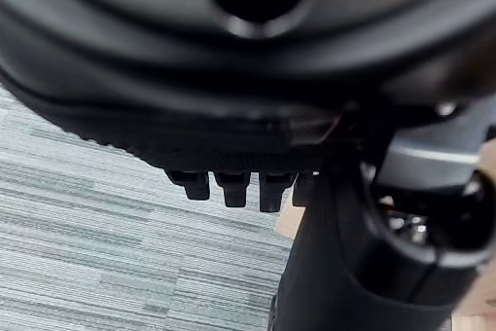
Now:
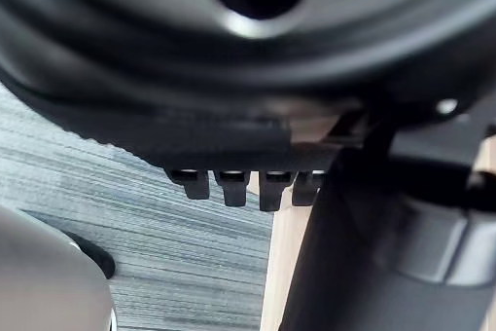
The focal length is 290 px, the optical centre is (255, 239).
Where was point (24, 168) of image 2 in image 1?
[222, 290]
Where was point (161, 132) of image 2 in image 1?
on the gripper
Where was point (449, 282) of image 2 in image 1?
moved
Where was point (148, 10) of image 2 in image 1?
on the gripper
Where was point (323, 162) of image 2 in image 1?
on the gripper
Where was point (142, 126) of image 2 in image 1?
on the gripper
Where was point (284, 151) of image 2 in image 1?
on the gripper
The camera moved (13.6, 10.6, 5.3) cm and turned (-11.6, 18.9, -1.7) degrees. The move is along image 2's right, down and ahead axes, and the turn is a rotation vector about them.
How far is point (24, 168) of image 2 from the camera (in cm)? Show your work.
In image 1: (222, 290)
Lens distortion: small
With the camera's turn undone = (222, 290) rotated by (11.6, -18.9, 1.7) degrees = (118, 230)
Disparity in x = 118 − 24 = 94 px
Pixels from centre = 118 − 255 = -137 px
Depth = (focal length × move right − pixels from centre × move ahead) ÷ disparity = (290 × 13.6 − (-137) × 5.3) ÷ 94 = (3944 − (-726.1)) ÷ 94 = 4670.1 ÷ 94 = 49.7 cm
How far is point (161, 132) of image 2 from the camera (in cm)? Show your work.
In image 1: it moves with the camera, so can't triangulate
Estimated depth ≈ 5.4 cm
